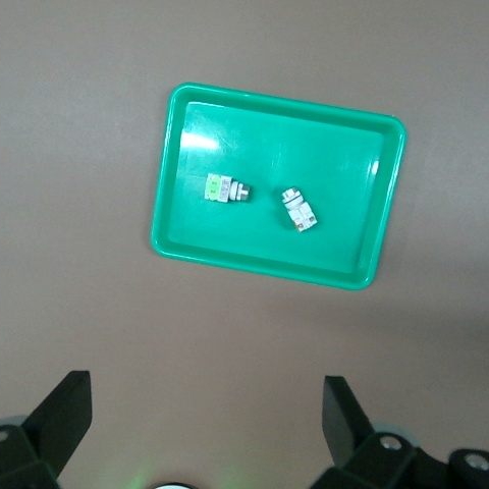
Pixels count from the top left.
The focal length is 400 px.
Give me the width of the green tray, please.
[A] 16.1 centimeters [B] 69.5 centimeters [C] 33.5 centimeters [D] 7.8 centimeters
C
